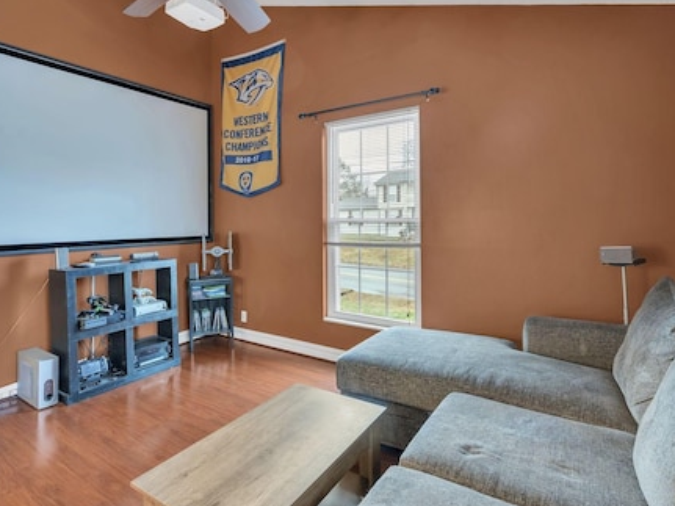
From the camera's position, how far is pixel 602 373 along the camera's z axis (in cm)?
242

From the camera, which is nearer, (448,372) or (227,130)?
(448,372)

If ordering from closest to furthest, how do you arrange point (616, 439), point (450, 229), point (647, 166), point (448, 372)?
1. point (616, 439)
2. point (448, 372)
3. point (647, 166)
4. point (450, 229)

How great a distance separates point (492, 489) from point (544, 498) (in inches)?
5.6

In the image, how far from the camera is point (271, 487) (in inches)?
53.9

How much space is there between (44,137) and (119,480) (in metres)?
2.50

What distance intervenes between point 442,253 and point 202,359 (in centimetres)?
235

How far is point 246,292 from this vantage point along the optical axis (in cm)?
435

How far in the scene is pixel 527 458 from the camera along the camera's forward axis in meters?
1.62

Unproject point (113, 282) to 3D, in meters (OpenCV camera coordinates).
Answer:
(-1.93, 0.25, 3.31)

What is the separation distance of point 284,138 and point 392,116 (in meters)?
1.07

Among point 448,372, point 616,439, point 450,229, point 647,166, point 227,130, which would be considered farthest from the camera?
point 227,130

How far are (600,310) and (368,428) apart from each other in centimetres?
197

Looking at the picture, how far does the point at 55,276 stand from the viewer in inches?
114

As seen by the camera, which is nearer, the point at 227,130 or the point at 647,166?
the point at 647,166

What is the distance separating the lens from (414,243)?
140 inches

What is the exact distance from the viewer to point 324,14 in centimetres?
367

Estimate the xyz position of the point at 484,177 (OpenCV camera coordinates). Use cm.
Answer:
(106, -57, 320)

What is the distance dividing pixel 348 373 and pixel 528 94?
2.28 metres

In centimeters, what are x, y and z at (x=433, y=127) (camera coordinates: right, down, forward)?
(73, -100, 332)

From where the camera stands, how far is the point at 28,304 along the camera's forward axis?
288cm

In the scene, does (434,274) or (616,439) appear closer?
(616,439)

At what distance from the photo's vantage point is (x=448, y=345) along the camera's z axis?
2.77 metres
